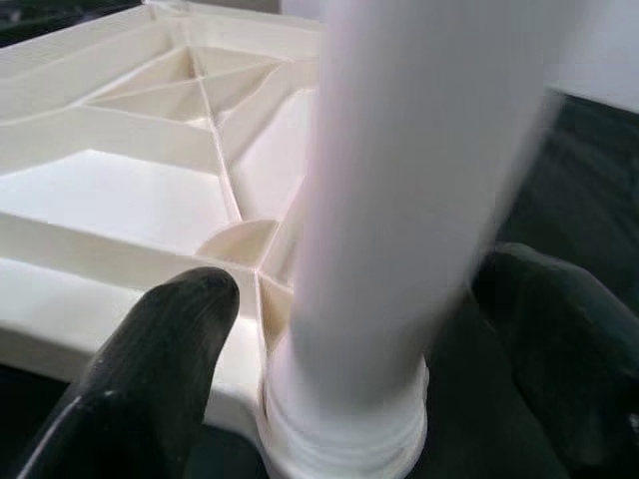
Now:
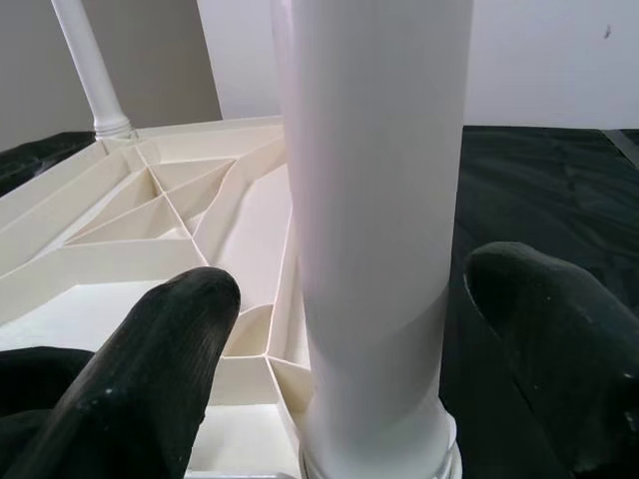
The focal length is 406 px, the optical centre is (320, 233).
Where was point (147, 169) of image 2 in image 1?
[187, 48]
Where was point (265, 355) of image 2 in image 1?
[256, 271]
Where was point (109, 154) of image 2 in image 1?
[154, 20]
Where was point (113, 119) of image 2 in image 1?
out of view
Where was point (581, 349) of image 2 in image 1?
on the gripper
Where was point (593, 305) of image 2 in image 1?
on the gripper
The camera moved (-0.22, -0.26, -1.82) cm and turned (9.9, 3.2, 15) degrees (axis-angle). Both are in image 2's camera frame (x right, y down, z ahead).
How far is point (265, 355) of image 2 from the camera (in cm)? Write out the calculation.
Same point in image 1: (256, 271)
Lens distortion: small
Corrected for the turn = (256, 271) rotated by (-9.9, -3.2, -15) degrees = (252, 363)
Shift in x = 252 - 265 = -13 px
Pixels from centre = 252 - 320 = -68 px
Depth = (focal length * move right - pixels from centre * move ahead) / shift = (406 * (-0.22) - (-68) * (-1.82)) / (-13) = (-89.32 - 123.76) / (-13) = -213.08 / (-13) = 16.4 cm
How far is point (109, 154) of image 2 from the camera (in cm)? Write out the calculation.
Same point in image 1: (154, 20)
Lens distortion: small
Corrected for the turn = (154, 20) rotated by (-9.9, -3.2, -15) degrees = (99, 147)
Shift in x = 99 - 109 = -10 px
Pixels from centre = 99 - 320 = -221 px
Depth = (focal length * move right - pixels from centre * move ahead) / shift = (406 * (-0.22) - (-221) * (-1.82)) / (-10) = (-89.32 - 402.22) / (-10) = -491.54 / (-10) = 49.2 cm
